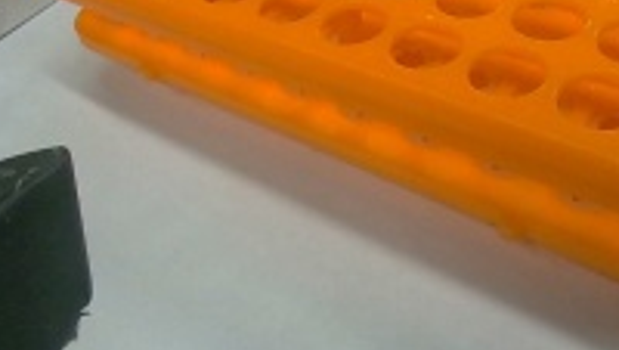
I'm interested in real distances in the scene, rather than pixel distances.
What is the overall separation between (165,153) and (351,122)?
2.98 inches

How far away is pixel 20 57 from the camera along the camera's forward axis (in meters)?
0.289

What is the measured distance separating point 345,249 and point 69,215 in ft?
0.376

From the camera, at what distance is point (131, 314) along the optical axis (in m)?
0.194

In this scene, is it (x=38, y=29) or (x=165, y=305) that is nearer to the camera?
(x=165, y=305)

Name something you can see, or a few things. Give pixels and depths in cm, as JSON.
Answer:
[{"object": "orange plastic rack", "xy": [509, 7], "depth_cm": 17.0}]

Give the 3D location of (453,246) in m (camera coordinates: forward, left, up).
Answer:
(0.186, -0.040, -0.020)

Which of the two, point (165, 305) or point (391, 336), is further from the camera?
point (165, 305)

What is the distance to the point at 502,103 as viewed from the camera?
0.149m

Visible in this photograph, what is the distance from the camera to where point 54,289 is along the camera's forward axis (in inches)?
3.28

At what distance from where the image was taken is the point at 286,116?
201mm

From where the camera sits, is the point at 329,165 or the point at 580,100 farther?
the point at 329,165

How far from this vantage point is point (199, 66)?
216 mm

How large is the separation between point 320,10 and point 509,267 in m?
0.086

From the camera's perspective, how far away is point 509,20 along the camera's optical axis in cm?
16.7

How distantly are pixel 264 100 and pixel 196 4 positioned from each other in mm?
34

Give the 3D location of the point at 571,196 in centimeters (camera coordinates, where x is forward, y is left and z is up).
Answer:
(14.5, -5.8, -0.5)

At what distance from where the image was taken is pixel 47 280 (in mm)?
82
